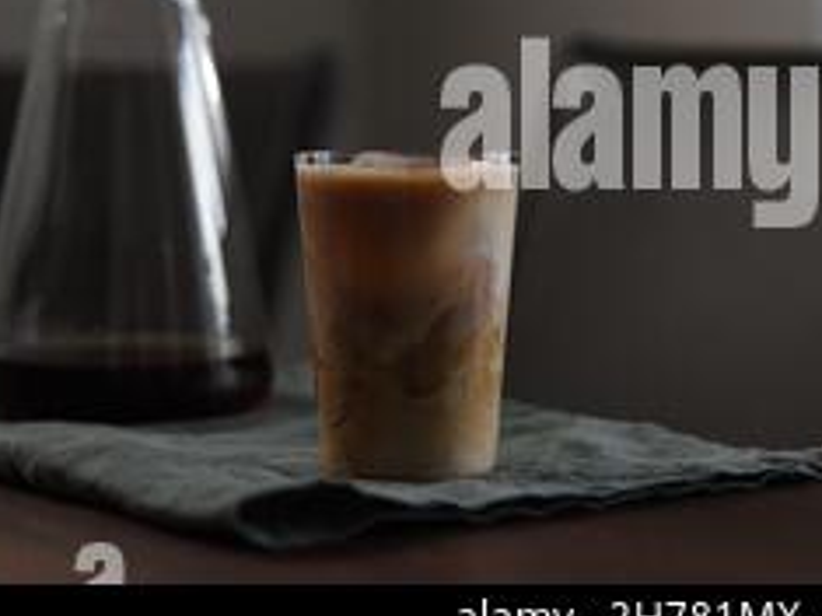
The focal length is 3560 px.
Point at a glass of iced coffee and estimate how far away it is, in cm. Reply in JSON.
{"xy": [407, 309], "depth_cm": 130.3}
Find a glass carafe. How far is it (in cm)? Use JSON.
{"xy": [124, 134], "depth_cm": 146.9}
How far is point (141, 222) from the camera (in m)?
1.46
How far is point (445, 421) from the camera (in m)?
1.30
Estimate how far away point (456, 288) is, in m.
1.31
